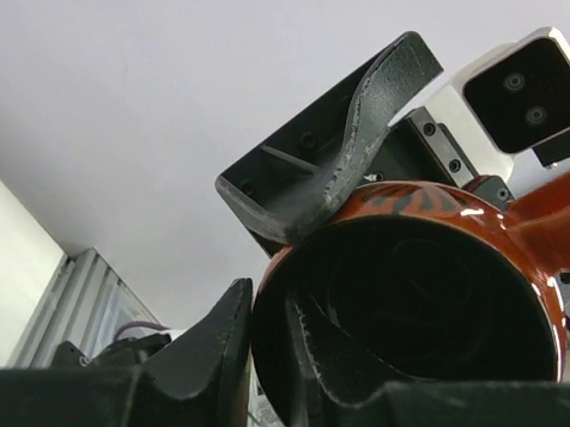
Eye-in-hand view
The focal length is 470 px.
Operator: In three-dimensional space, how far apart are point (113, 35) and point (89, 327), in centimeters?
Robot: around 40 centimeters
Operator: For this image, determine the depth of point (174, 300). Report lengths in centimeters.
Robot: around 83 centimeters
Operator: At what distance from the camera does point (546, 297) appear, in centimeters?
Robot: around 12 centimeters
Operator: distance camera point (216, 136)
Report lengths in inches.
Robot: around 27 inches
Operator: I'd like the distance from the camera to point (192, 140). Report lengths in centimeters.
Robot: around 69 centimeters
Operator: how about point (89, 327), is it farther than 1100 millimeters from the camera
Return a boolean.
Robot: false
